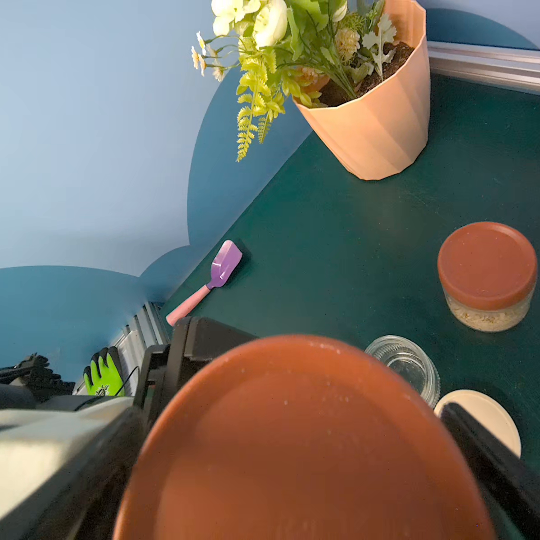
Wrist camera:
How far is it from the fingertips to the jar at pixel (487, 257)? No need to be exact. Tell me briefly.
The fingertips are 11 inches from the jar at pixel (487, 257).
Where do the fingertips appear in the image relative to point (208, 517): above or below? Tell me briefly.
In the image, the fingertips are above point (208, 517).
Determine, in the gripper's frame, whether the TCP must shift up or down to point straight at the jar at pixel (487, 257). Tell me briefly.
Shift down.
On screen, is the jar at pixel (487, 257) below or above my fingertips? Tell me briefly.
In the photo, the jar at pixel (487, 257) is above the fingertips.
